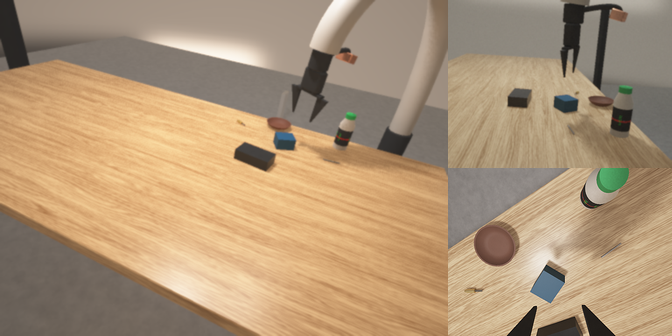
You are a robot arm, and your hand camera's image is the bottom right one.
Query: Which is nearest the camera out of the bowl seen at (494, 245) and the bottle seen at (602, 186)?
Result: bottle
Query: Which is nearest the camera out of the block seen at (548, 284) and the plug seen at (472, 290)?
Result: block
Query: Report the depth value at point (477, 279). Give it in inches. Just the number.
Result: 11.4
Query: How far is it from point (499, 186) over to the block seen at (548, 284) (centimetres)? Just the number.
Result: 122.4
